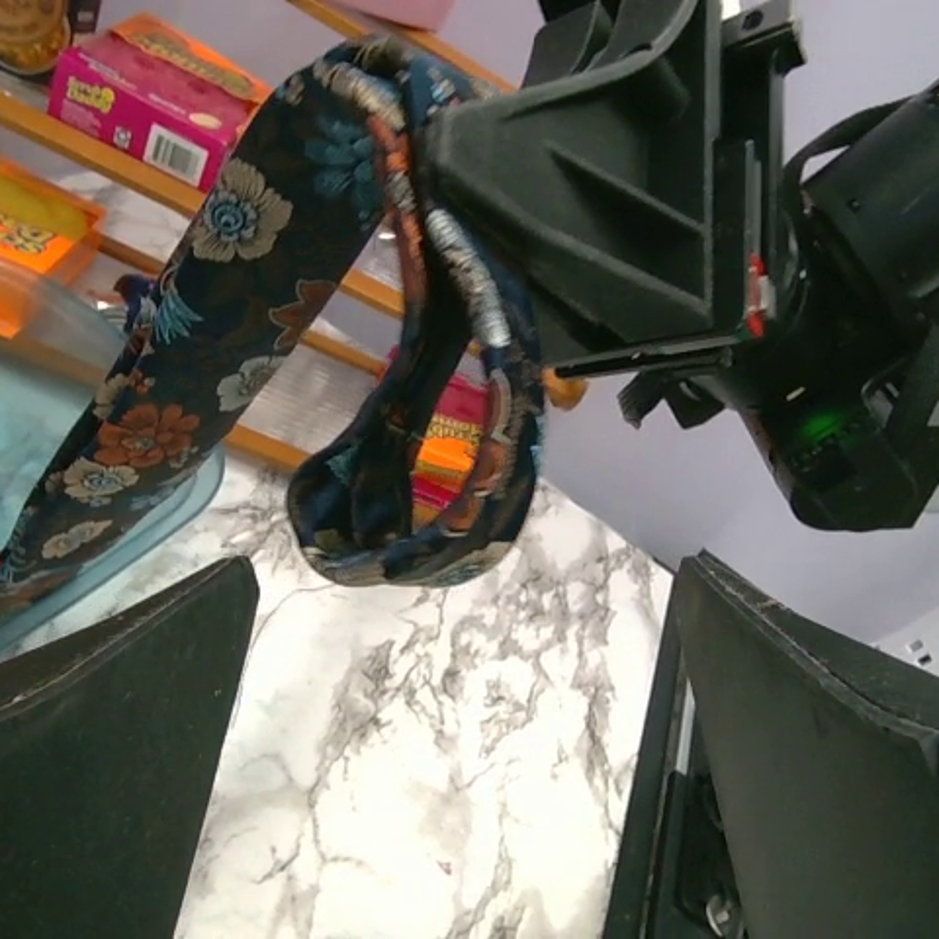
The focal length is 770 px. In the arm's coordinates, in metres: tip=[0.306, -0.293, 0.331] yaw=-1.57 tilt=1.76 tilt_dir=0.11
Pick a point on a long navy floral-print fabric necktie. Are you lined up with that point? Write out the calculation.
Long navy floral-print fabric necktie: pixel (323, 161)
Where the gripper would land if lowered straight down: (459, 575)
Gap right in the image ≈ -0.055 m
Gap up in the image ≈ 0.055 m
Image right, in the arm's axes = (cos(yaw), sin(yaw)) = (cos(-1.57), sin(-1.57)) = (0.001, -1.000)
Image up, in the arm's axes = (-sin(yaw), cos(yaw)) = (1.000, 0.001)
Move = gap right · image right + gap up · image up = -0.055 · (0.001, -1.000) + 0.055 · (1.000, 0.001) = (0.055, 0.055) m
Target = tip + move = (0.306, -0.293) + (0.055, 0.055) = (0.361, -0.238) m
Distance to move = √(0.055² + 0.055²) = 0.078 m
Lined up (within 0.02 m)? 0.078 ≥ 0.02, so no
